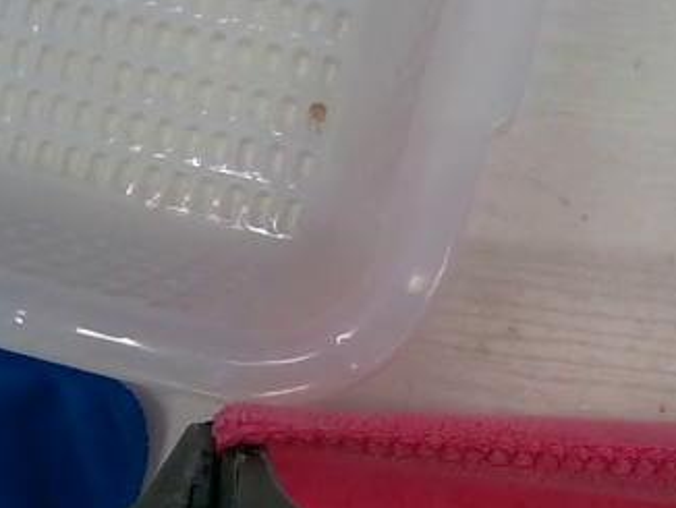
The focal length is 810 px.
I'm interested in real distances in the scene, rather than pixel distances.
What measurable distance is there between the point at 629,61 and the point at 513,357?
9.7cm

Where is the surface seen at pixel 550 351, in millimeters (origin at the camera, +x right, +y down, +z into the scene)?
(63, 29, 245)

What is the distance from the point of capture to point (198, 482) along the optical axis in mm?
110

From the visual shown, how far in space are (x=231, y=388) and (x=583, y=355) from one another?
13.3cm

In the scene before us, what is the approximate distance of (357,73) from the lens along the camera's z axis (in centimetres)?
26.1

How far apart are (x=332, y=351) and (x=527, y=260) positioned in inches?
4.64

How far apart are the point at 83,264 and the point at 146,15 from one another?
0.09 metres

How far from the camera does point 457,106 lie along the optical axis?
15.5cm

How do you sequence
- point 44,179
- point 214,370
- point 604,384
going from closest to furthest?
1. point 214,370
2. point 604,384
3. point 44,179

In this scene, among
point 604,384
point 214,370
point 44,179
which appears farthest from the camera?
point 44,179

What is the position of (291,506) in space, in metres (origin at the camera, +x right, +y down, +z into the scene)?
(-0.006, 0.032, 0.101)

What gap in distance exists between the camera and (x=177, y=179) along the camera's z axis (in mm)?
261

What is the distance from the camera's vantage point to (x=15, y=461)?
9.33 inches

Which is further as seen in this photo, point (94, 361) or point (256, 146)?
point (256, 146)

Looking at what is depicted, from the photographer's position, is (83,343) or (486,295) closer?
(83,343)

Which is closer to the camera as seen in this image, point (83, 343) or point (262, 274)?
point (83, 343)

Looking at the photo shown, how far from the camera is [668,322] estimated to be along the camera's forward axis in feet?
0.80

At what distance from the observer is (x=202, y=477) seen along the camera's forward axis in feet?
0.37

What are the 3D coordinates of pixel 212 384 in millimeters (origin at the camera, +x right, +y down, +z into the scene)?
(-24, 24, 149)

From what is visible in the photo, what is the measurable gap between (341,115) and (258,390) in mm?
131

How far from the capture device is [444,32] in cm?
16.0

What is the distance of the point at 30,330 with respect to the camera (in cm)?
15.3

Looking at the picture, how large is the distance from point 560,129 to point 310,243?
0.08 meters
